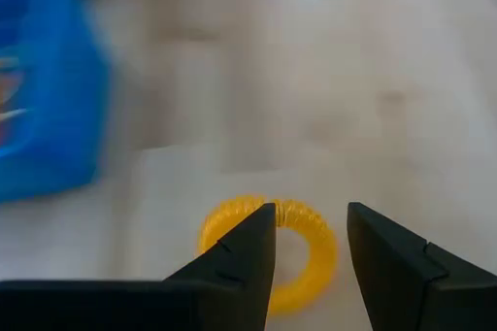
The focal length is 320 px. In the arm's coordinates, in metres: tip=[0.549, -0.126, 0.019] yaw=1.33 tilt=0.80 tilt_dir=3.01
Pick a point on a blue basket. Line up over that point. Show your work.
Blue basket: pixel (28, 20)
Where the gripper would land: (315, 221)
Error right in the picture ≈ -0.152 m
Error up in the picture ≈ 0.112 m
Picture right, in the arm's axes = (cos(yaw), sin(yaw)) = (cos(1.33), sin(1.33)) = (0.238, 0.971)
Picture up, in the arm's axes = (-sin(yaw), cos(yaw)) = (-0.971, 0.238)
Move = error right × picture right + error up × picture up = -0.152 × (0.238, 0.971) + 0.112 × (-0.971, 0.238) = (-0.145, -0.121) m
Target = tip + move = (0.549, -0.126) + (-0.145, -0.121) = (0.404, -0.247) m
Length of the move = √((-0.145)² + (-0.121)²) = 0.189 m
Already lined up (within 0.02 m)? 0.189 ≥ 0.02, so no
